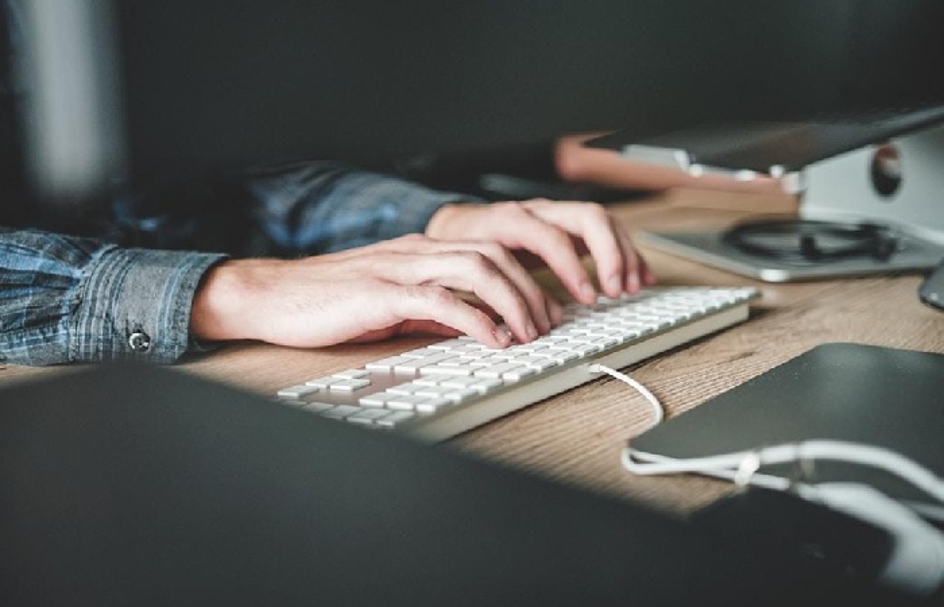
1. Let me know the depth of the shirt cuff at column 138, row 305.
A. 38.4cm
B. 55.1cm
C. 79.0cm
C
